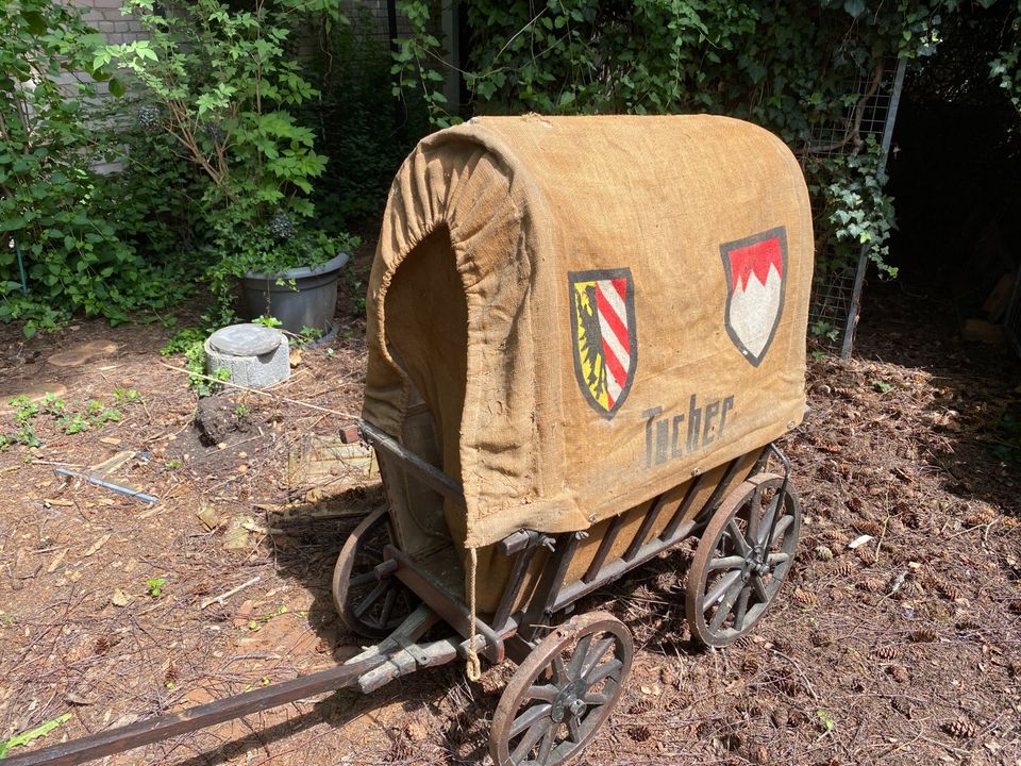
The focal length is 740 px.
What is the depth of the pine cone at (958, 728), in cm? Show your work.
Endpoints: (941, 724), (975, 734)
Actual size ≈ 15.4 cm
Size in pixels = √((975 − 941)² + (734 − 724)²) = 35 px
Depth = focal length × actual size / size in pixels = 740 × 15.4 / 35 = 325.6 cm
